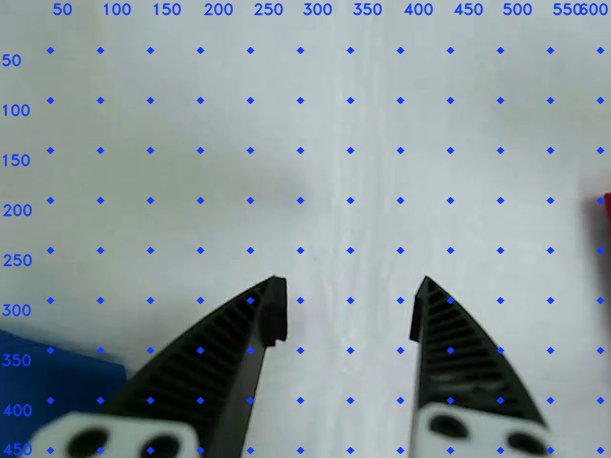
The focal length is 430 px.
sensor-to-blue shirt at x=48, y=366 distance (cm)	19.0
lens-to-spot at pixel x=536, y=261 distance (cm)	17.0
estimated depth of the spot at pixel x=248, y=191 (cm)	17.8
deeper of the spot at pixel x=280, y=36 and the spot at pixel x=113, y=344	spot at pixel x=113, y=344
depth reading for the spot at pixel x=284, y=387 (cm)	19.0
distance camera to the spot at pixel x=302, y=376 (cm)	18.9
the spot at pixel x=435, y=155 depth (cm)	16.7
